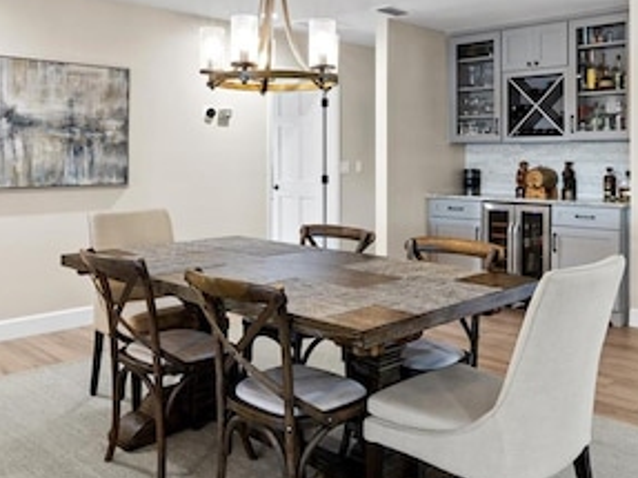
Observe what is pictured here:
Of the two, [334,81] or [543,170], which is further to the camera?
[543,170]

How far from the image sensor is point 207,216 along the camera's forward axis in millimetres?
5789

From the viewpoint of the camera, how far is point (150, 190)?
5.40m

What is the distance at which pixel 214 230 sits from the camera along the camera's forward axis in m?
5.85

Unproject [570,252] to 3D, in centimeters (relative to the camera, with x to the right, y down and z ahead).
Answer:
(189, 8, 531)

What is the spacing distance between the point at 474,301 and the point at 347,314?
1.49ft

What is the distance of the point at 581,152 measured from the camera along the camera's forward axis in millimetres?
5848

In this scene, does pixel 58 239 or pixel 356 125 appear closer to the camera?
pixel 58 239

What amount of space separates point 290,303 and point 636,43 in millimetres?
3770

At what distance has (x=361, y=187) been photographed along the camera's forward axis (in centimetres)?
693

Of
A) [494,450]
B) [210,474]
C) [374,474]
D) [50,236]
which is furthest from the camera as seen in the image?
[50,236]

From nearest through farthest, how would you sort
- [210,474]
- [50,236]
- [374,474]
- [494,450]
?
[494,450], [374,474], [210,474], [50,236]

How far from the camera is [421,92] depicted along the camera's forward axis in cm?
597

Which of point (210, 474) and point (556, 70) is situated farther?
point (556, 70)

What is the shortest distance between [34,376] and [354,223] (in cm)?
361

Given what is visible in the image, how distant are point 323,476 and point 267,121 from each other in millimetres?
4068

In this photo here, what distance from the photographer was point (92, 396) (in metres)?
3.68

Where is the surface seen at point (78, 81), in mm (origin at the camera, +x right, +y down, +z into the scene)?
(-1687, -1121, 4880)

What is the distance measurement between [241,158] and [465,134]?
6.63 ft

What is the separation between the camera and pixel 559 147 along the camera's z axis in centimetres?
597

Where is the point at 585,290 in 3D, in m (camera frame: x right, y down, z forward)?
(0.70, 0.13, 1.86)

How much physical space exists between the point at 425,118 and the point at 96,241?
10.8ft

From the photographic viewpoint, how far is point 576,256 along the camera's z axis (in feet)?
17.3
